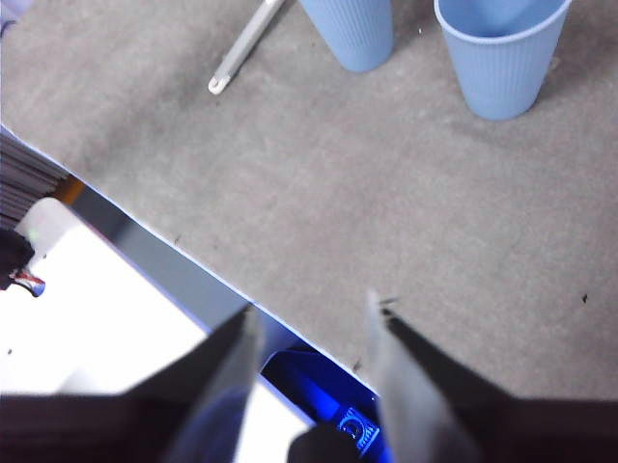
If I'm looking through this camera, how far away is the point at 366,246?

approx. 36.0 cm

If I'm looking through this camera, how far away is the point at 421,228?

approx. 34.8 cm

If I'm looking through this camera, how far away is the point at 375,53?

approx. 40.0 cm

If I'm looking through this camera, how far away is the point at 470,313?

approx. 31.4 cm

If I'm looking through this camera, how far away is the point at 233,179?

approx. 43.4 cm

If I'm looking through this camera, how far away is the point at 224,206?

approx. 42.6 cm

